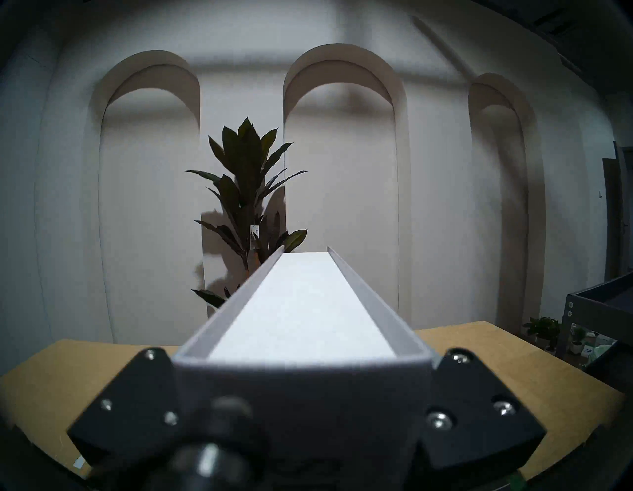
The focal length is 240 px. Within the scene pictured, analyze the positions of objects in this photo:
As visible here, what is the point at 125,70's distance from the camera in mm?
1308

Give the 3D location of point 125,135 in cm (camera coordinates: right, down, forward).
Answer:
(-125.0, -73.6, 143.1)

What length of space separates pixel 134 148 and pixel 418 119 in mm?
1879

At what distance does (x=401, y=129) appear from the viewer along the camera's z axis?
1.540 m

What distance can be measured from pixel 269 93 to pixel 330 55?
1.847ft

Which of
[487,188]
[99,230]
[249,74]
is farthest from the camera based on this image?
[487,188]

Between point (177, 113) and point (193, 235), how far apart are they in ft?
2.707

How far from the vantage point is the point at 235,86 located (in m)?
1.327

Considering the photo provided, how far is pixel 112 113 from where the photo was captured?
1406 mm

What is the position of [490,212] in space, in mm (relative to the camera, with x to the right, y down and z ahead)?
(1457, -250, 1781)

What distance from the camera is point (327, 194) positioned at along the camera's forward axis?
1.629 m

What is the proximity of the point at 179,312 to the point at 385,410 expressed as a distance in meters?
1.784

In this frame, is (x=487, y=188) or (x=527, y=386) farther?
(x=487, y=188)

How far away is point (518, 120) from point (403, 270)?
1.760 m

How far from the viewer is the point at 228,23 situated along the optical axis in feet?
4.224

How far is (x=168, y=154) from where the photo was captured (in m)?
1.476

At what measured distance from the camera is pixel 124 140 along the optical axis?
1433 millimetres

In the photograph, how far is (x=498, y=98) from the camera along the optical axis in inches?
67.96

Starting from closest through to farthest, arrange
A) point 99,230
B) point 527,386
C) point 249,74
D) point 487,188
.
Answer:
point 527,386, point 249,74, point 99,230, point 487,188

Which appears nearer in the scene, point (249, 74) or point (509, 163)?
point (249, 74)

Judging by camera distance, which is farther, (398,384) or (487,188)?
(487,188)

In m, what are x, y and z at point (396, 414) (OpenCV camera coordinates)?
(0.021, 0.042, 0.054)

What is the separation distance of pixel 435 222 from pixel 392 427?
1.684 metres
